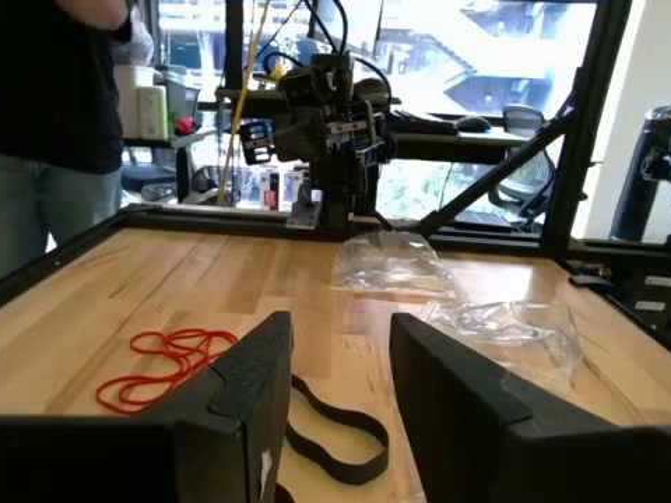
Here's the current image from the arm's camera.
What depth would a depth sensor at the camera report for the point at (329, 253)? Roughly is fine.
70 cm
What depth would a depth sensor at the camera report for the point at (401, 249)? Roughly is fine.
70 cm
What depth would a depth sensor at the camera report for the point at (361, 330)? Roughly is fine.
49 cm
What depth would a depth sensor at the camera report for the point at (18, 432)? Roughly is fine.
3 cm
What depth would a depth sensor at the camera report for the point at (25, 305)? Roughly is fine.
47 cm
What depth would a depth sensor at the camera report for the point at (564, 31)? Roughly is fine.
255 cm
